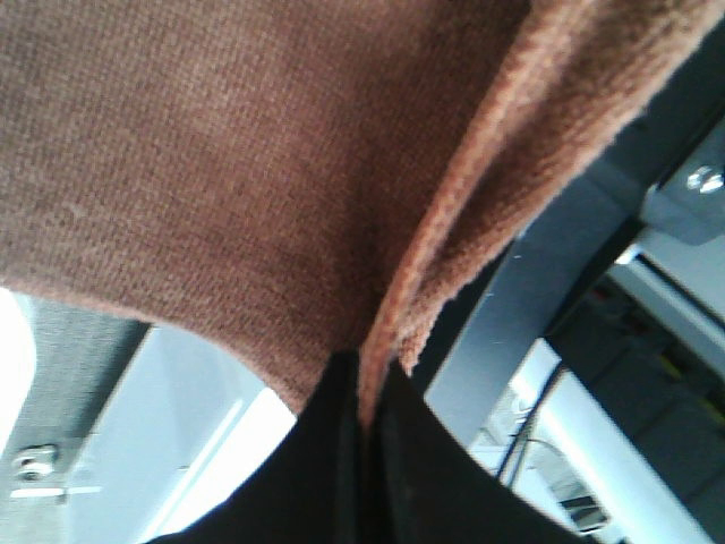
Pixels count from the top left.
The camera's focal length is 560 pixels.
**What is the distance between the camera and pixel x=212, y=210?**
Roughly 5.5 inches from the viewpoint.

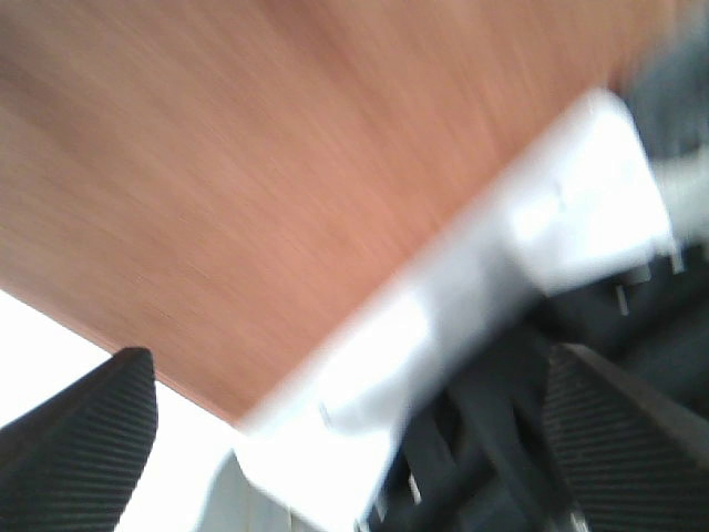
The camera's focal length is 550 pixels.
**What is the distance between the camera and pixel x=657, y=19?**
Roughly 8.8 inches from the viewpoint.

